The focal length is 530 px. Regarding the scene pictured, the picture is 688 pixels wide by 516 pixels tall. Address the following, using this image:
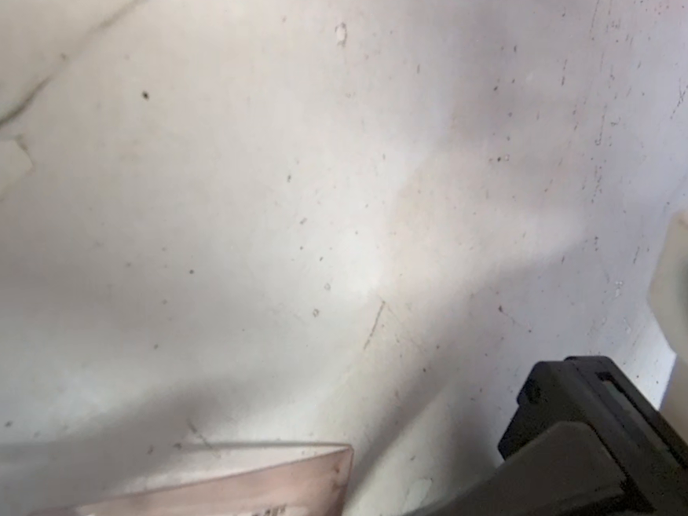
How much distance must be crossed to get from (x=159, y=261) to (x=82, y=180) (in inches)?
0.74

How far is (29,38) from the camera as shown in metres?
0.074

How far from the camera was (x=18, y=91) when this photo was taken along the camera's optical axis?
2.89 inches

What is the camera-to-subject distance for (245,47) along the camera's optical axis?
0.100 m

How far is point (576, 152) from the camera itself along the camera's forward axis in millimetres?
224

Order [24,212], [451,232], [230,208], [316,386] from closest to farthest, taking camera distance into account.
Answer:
1. [24,212]
2. [230,208]
3. [316,386]
4. [451,232]

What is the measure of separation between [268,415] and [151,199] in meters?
0.054

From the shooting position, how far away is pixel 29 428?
0.080 metres

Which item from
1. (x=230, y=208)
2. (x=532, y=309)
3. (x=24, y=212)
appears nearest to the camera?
(x=24, y=212)

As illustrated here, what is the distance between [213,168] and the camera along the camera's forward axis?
99mm

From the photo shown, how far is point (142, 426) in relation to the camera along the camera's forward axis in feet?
0.310

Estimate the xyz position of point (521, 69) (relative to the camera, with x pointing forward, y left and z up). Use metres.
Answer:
(0.180, -0.055, 0.056)

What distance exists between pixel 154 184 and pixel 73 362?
3.2 centimetres

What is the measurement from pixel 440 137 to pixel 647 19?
17.3cm

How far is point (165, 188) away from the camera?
3.61 inches

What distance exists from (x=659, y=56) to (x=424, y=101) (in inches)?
7.87

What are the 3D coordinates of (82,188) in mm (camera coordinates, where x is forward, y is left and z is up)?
(82, 42, 10)

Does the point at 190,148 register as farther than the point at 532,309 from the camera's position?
No

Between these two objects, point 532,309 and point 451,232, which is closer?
point 451,232

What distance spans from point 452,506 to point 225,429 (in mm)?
63

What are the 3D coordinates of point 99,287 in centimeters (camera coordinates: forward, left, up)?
(8.5, 4.2, -0.5)

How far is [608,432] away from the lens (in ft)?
0.487

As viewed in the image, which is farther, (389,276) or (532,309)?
(532,309)
